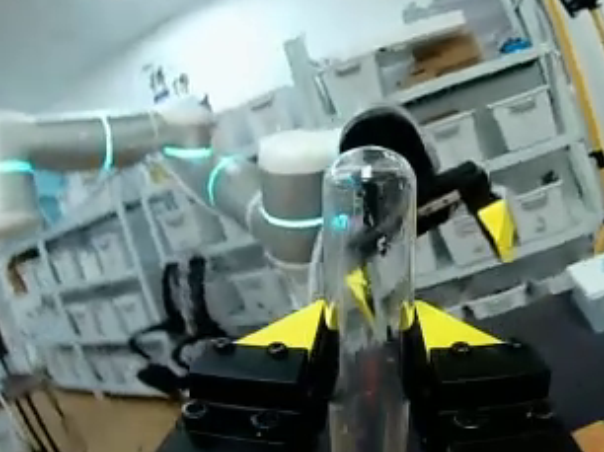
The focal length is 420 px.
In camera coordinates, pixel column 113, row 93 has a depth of 120 in.
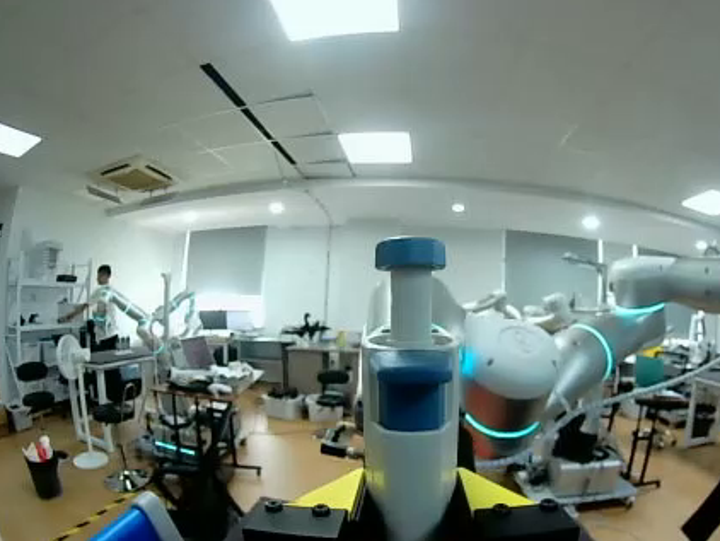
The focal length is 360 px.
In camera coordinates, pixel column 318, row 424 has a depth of 134 in.
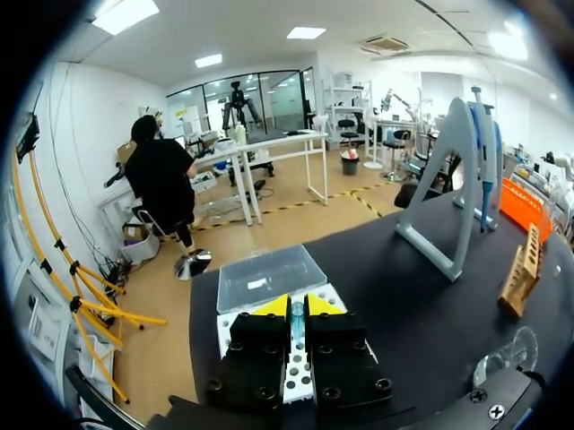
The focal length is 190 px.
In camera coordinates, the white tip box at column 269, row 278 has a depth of 11 in.
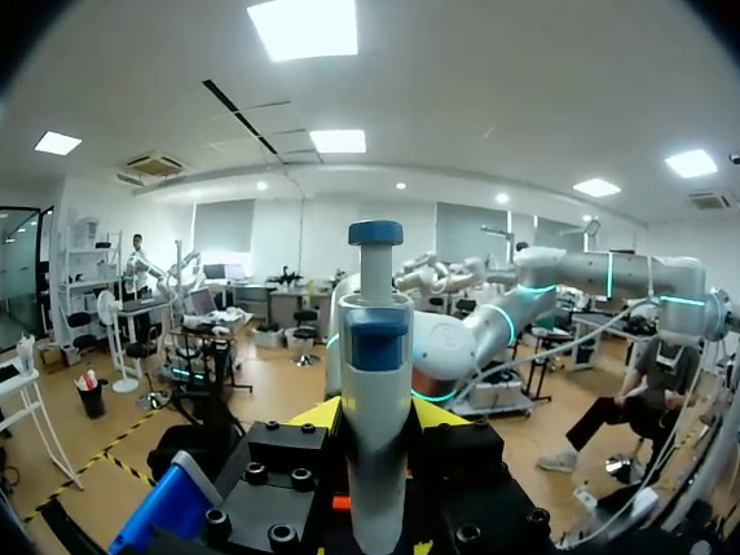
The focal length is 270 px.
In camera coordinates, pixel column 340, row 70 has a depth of 62 in.
